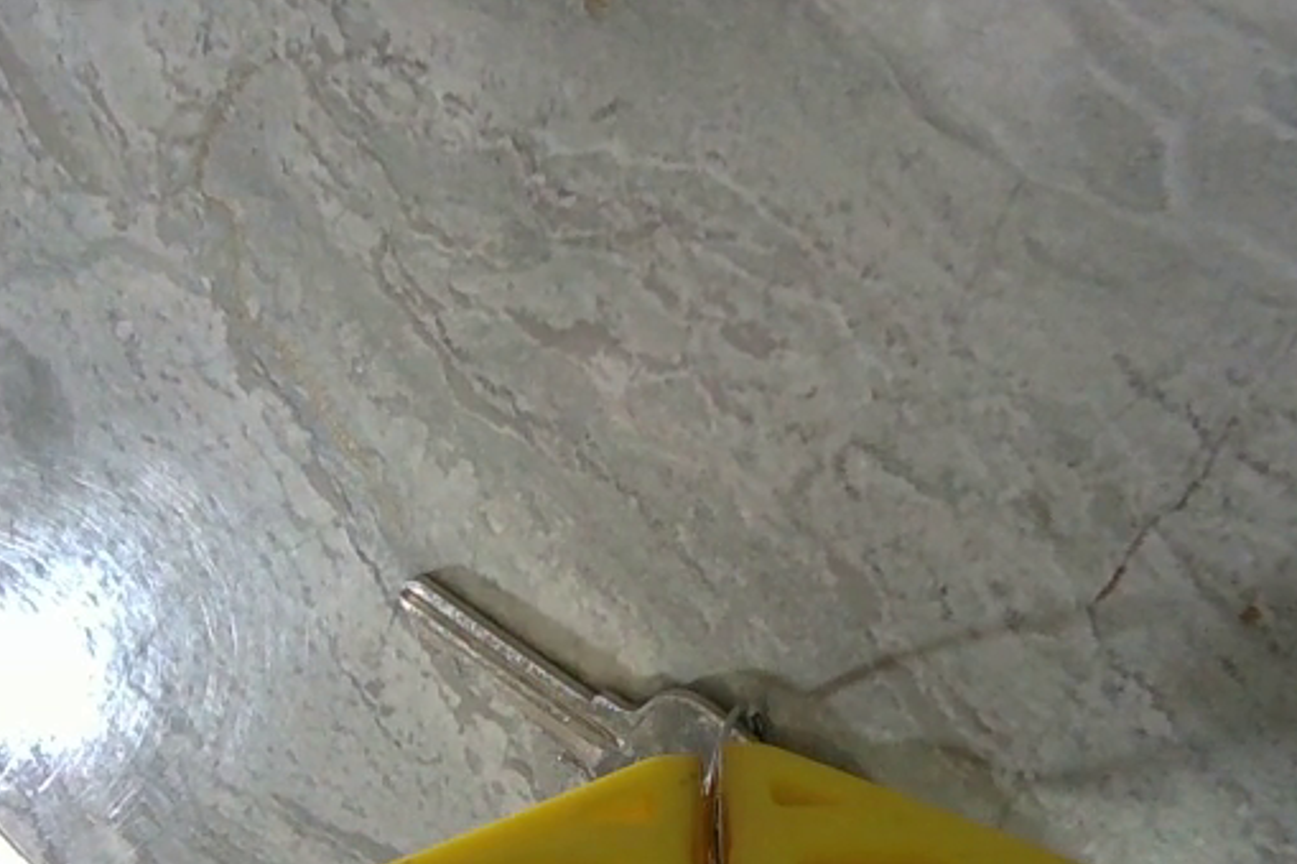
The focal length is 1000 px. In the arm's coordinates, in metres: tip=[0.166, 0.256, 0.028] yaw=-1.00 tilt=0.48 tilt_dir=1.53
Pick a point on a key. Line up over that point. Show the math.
Key: at (610, 732)
Spot straight below the gripper: (767, 726)
Gap right in the picture ≈ -0.019 m
Gap up in the picture ≈ -0.005 m
Picture right, in the arm's axes = (cos(yaw), sin(yaw)) = (cos(-1.00), sin(-1.00)) = (0.540, -0.841)
Picture up, in the arm's axes = (-sin(yaw), cos(yaw)) = (0.841, 0.540)
Move = gap right × picture right + gap up × picture up = -0.019 × (0.540, -0.841) + (-0.005) × (0.841, 0.540) = (-0.014, 0.013) m
Goal = tip + move = (0.166, 0.256) + (-0.014, 0.013) = (0.152, 0.269) m
Distance to move = √((-0.014)² + 0.013²) = 0.019 m
Already lined up (within 0.02 m)? 0.019 < 0.02, so yes
